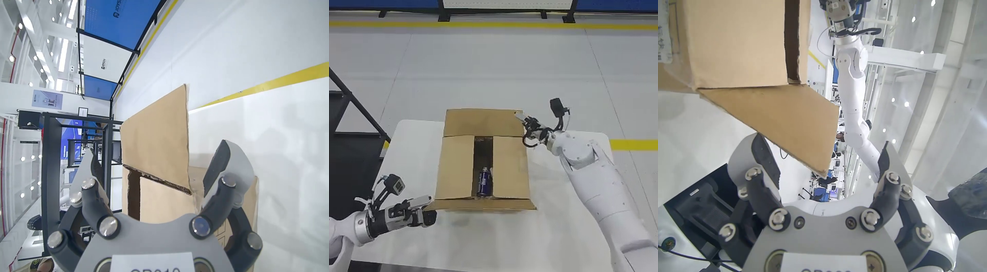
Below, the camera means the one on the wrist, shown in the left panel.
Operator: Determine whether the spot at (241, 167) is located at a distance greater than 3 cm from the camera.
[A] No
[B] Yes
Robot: B
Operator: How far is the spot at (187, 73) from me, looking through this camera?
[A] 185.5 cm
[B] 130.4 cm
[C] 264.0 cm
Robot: B
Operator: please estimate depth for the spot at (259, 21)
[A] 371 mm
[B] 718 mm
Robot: B
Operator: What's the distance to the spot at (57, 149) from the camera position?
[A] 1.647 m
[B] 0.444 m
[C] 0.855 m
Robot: C
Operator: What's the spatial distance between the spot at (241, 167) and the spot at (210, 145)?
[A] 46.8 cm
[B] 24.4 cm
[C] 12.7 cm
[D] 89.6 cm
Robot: B
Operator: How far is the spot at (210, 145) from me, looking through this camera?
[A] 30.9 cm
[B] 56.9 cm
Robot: A
